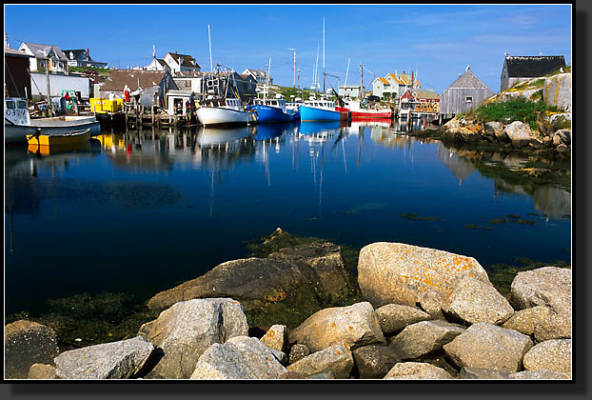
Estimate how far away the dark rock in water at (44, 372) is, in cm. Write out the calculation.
Opposite edges: (28, 372), (56, 372)
True size: about 30.7 cm
Size in the image = 56 - 28 = 28 px
Focal length: about 500 px
Depth = focal length * true size / size in the image = 500 * 30.7 / 28 = 548.2 cm
